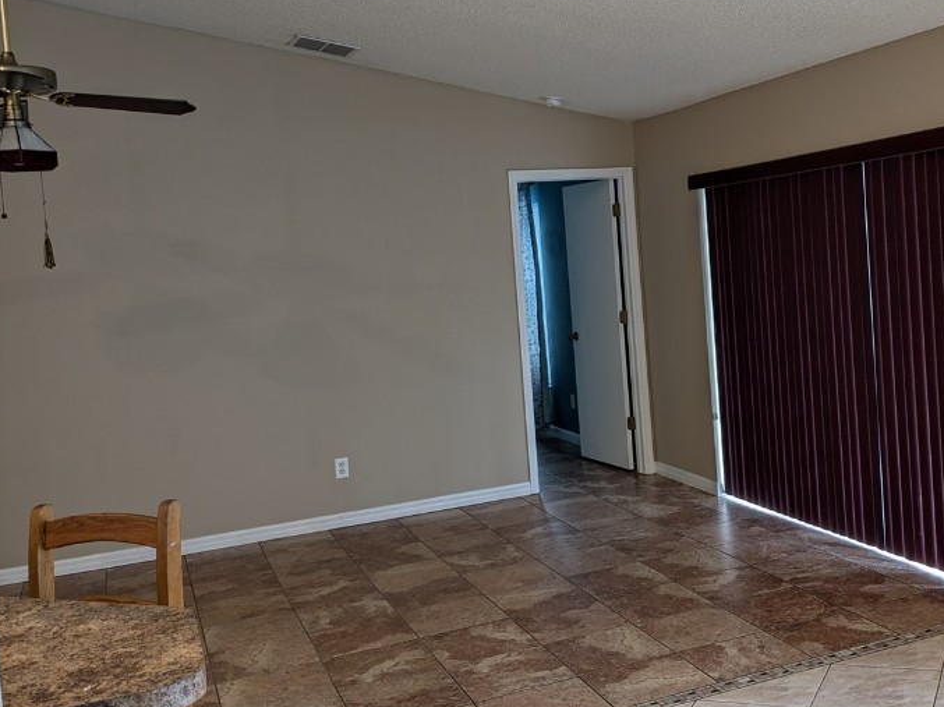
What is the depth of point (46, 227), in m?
4.36
